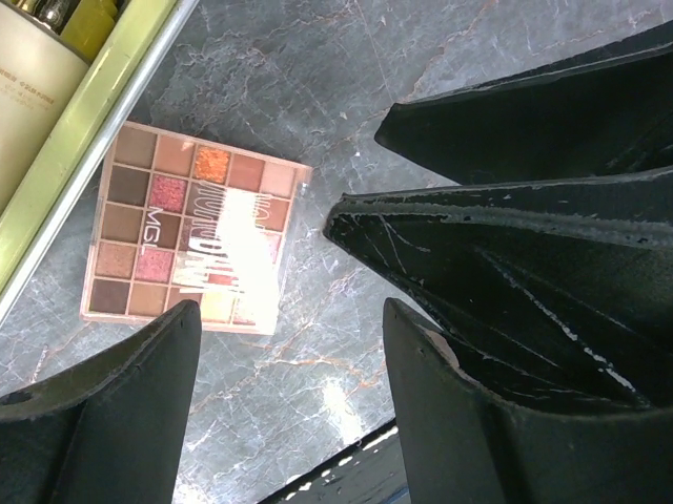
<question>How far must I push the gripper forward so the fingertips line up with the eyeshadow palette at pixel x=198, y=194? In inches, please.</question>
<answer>3.8 inches</answer>
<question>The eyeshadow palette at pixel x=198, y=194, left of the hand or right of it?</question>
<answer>Left</answer>
